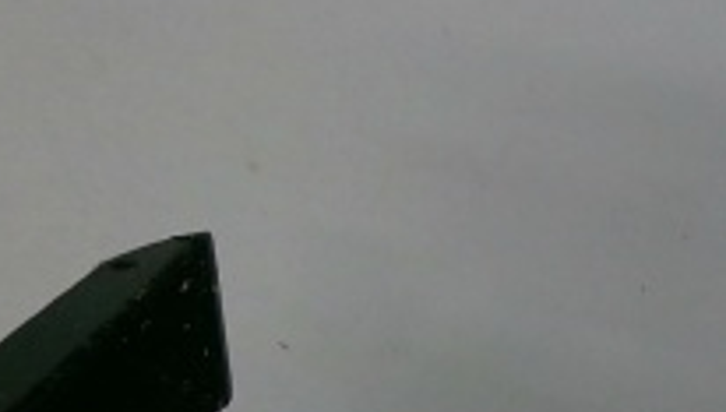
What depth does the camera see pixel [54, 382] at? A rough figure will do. 7 cm
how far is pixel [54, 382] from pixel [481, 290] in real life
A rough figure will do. 8 cm
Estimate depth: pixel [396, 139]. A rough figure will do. 15 cm
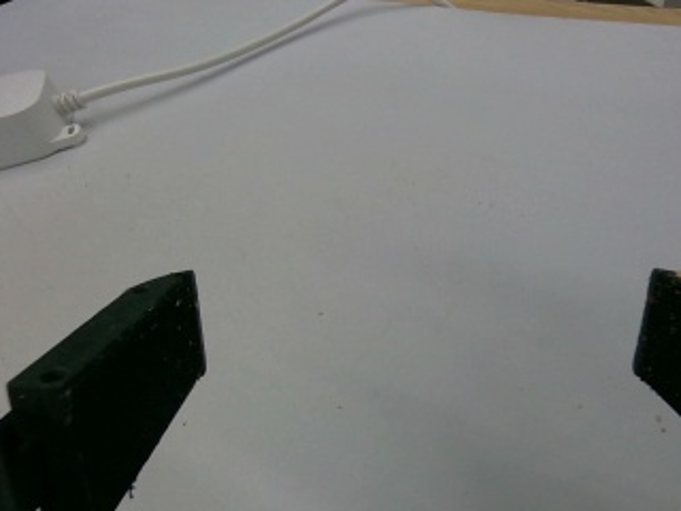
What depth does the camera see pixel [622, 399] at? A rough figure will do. 14 cm
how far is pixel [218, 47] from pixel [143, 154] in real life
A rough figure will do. 15 cm
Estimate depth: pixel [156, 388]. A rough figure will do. 8 cm
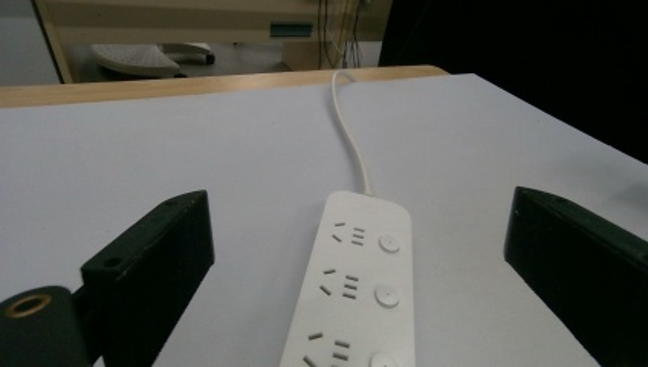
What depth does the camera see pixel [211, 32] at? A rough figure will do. 132 cm
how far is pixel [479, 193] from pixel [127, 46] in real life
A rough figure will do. 185 cm
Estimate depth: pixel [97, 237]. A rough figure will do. 23 cm
